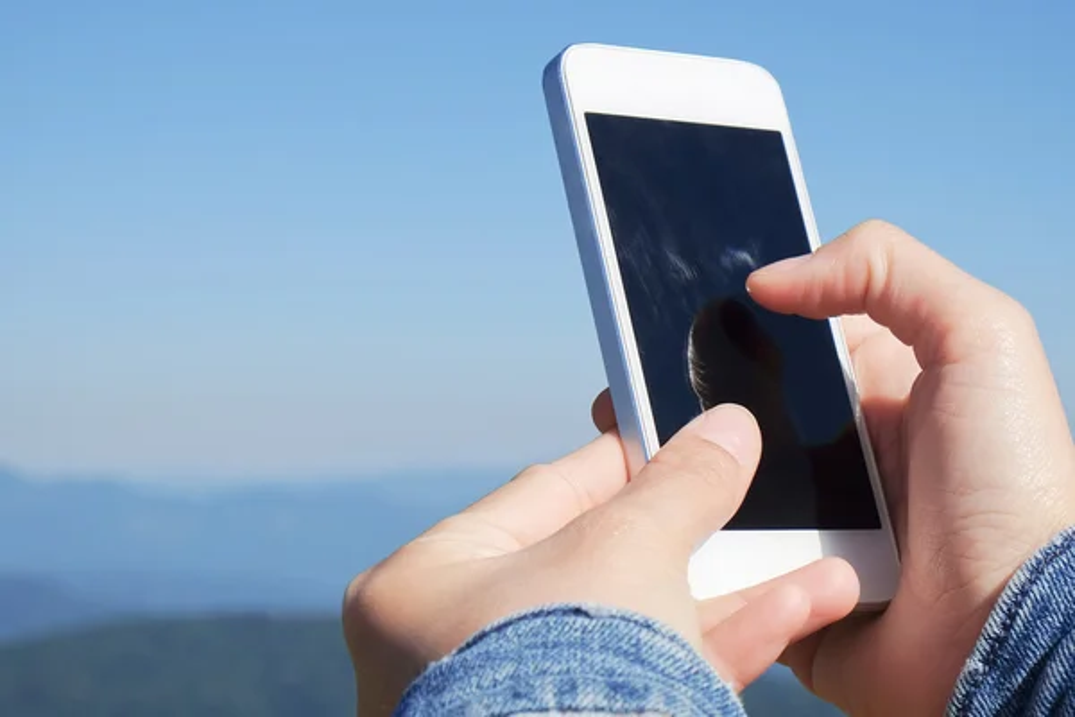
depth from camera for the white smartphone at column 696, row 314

386 mm

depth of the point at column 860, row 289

393 mm

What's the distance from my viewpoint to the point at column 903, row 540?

392 mm

